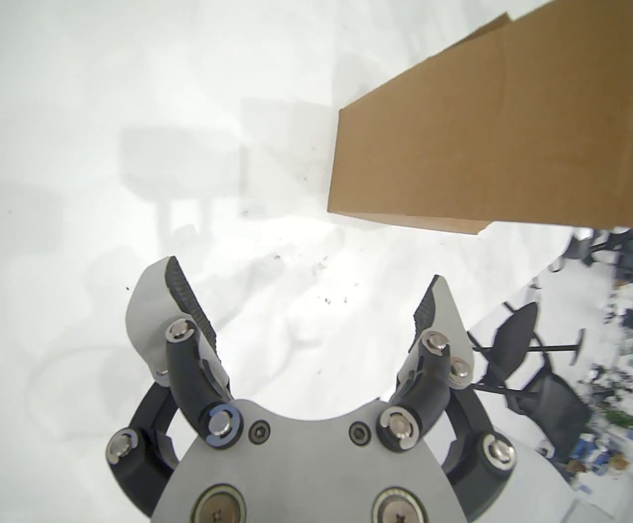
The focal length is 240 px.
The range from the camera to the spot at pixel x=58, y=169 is 0.114 m.
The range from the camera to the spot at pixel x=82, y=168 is 0.119 m.
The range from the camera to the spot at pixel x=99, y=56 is 0.110 m.
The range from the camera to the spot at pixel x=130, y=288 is 0.144 m.
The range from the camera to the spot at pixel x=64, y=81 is 0.106 m.
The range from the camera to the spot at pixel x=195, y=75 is 0.132 m.
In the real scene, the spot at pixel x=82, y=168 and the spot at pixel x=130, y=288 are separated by 0.071 m, point to point.
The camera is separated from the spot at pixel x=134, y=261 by 0.141 m.
